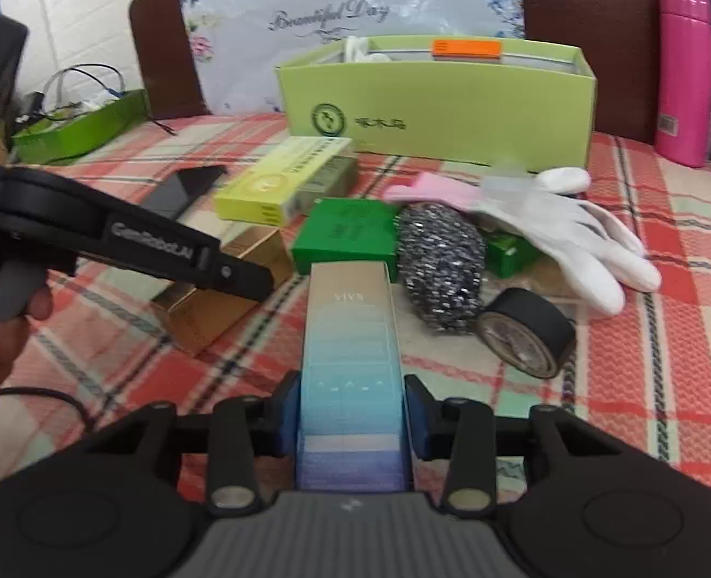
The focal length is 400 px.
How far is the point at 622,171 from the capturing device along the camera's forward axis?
29.1cm

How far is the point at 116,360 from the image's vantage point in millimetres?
199

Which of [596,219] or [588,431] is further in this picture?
[596,219]

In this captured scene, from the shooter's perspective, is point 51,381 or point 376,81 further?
point 376,81

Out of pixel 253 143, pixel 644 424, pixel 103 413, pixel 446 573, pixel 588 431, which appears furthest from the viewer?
pixel 253 143

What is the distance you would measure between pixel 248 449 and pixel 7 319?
121 millimetres

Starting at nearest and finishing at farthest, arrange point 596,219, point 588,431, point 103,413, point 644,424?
point 588,431, point 644,424, point 103,413, point 596,219

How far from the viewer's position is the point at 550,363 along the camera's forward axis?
15.7 centimetres

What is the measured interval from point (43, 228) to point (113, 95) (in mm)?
782

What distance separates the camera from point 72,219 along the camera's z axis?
0.096 meters

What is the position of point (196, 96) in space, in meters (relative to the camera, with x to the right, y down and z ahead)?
(-0.267, -0.324, 0.587)

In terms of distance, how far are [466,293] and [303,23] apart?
1.490 ft

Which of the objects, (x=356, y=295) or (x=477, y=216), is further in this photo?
(x=477, y=216)

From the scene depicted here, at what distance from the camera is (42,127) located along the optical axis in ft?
2.114

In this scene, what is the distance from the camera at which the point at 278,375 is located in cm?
18.5

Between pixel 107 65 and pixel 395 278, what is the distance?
758mm

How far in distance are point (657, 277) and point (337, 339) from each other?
167mm

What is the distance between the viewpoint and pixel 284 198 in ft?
0.897

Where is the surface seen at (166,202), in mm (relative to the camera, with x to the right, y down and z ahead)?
(-172, -79, 333)

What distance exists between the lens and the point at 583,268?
0.169 m

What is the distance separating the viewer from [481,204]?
203 millimetres

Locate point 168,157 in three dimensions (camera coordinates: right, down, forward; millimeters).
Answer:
(-233, -164, 446)

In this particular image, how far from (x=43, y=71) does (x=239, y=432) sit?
120.8cm
